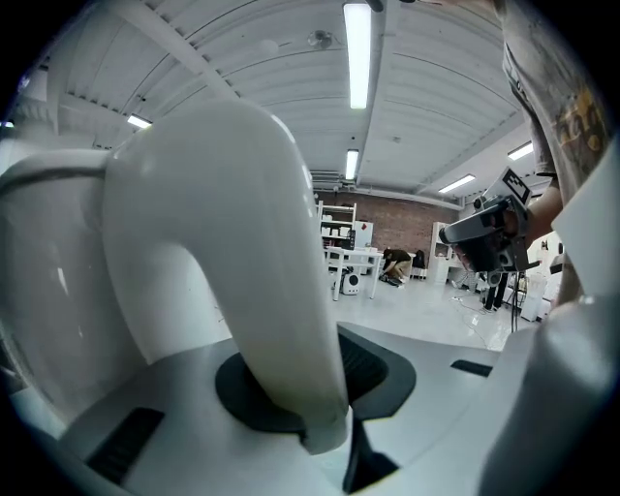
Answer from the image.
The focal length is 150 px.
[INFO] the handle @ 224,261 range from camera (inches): 2.1
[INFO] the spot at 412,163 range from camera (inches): 105.5
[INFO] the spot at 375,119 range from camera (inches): 62.9
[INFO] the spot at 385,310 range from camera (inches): 82.9
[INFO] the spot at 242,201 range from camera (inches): 2.0
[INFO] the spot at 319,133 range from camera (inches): 92.6
